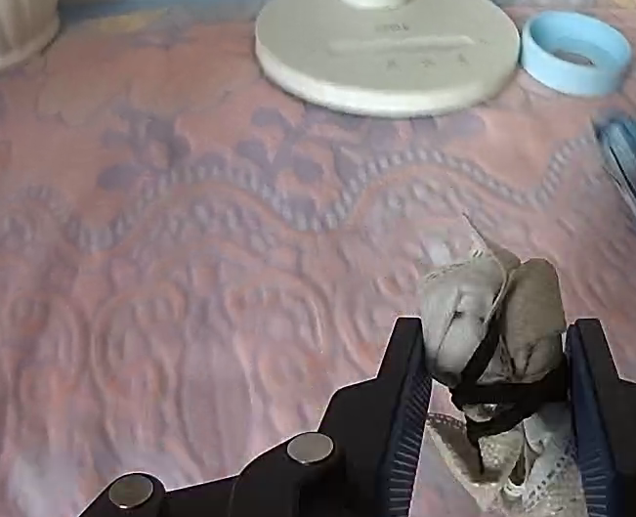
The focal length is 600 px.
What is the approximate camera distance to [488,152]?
27.9 cm

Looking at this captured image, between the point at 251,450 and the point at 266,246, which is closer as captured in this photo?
the point at 251,450

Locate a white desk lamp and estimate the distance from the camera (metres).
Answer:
(383, 46), 0.309 metres

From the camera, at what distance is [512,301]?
0.371 feet

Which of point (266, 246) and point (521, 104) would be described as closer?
point (266, 246)

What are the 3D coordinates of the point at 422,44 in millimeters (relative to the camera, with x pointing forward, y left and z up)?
(310, -54, 116)

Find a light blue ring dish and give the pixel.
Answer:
[576,46]

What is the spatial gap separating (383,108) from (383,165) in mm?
30

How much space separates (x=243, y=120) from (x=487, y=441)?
0.219m

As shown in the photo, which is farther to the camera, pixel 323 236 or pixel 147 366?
pixel 323 236

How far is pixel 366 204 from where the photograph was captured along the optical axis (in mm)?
261

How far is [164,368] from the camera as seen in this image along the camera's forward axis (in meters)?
0.217

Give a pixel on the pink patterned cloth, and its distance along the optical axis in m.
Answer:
(108, 271), 0.242 m

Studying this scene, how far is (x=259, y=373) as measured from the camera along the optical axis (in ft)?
0.709

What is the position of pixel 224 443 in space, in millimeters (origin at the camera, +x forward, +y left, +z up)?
(201, 35, -63)

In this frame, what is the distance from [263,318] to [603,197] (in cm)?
16.5

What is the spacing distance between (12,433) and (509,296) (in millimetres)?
188

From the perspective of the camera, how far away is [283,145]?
283 millimetres

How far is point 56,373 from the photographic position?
0.705 feet

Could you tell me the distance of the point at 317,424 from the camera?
20.4 cm
